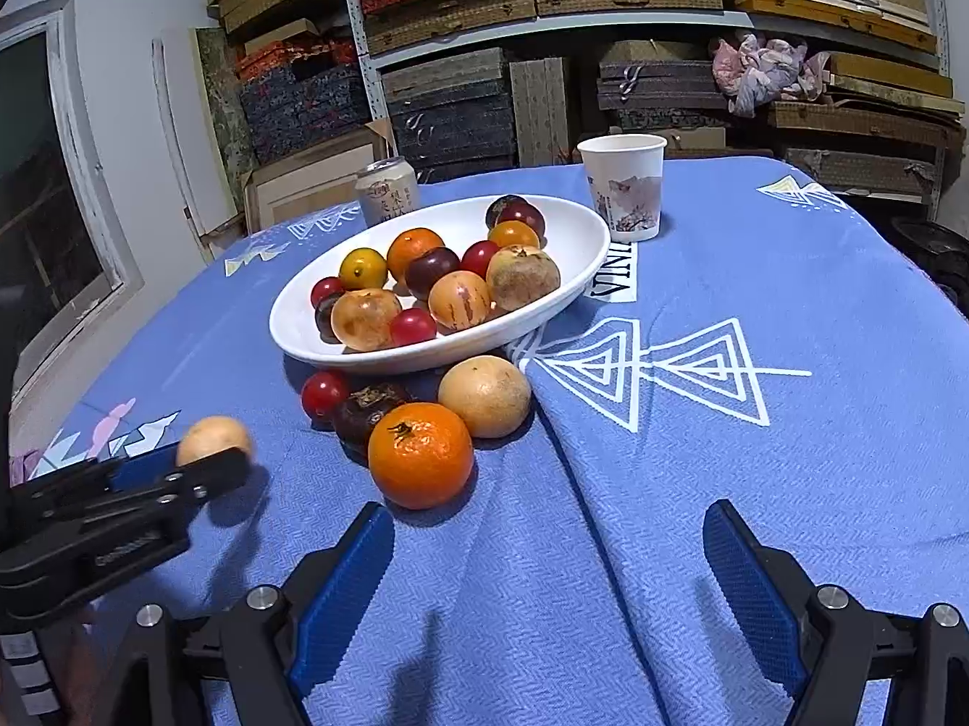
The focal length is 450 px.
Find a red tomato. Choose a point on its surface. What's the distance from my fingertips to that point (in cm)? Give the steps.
Where the fingertips would meet: at (554, 509), depth ≈ 12.9 cm
Red tomato: at (412, 326), depth ≈ 24.1 cm
Ahead = object depth - fingertip depth = 24.1 - 12.9 = 11.2 cm
Right of the fingertips ≈ -7.9 cm
Down from the fingertips ≈ -7.0 cm
Straight-line distance = sqrt(ahead^2 + right^2 + down^2) = sqrt(11.2^2 + (-7.9)^2 + (-7.0)^2) = 15.4 cm
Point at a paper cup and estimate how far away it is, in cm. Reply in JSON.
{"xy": [626, 165], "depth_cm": 30.8}
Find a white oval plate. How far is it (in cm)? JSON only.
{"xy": [577, 237], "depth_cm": 32.5}
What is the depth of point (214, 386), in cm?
28.3
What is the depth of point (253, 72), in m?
1.07
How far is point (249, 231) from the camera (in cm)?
130.1
